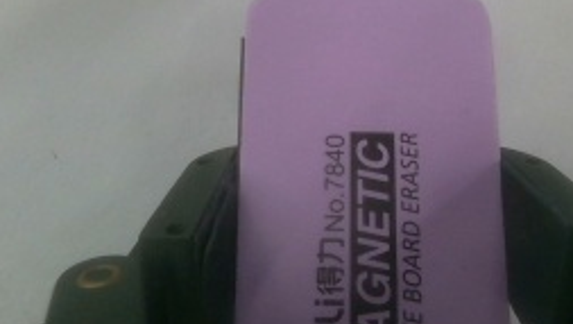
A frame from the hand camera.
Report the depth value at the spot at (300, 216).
3.1 inches
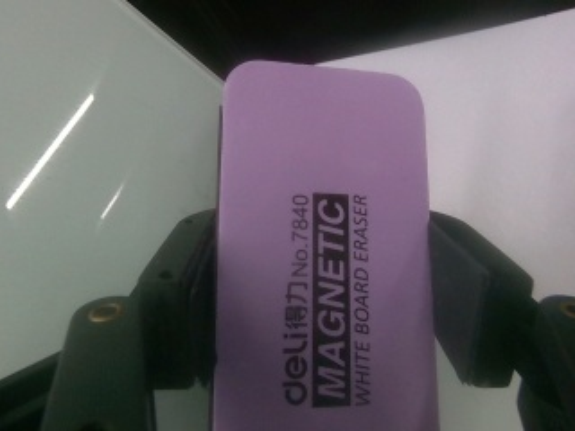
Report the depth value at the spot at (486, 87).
13.2 inches
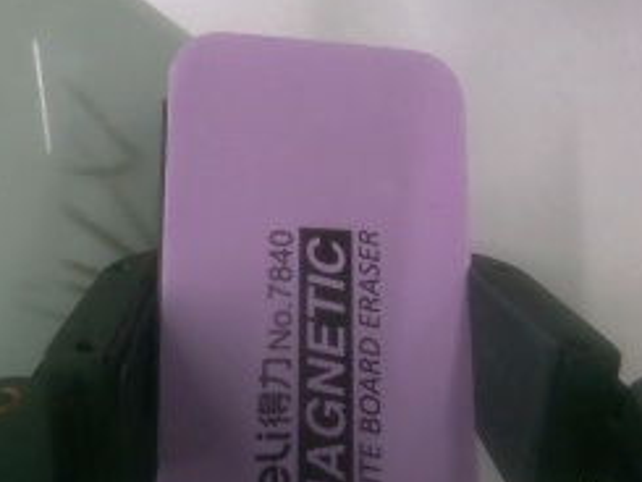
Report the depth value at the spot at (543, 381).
2.8 inches
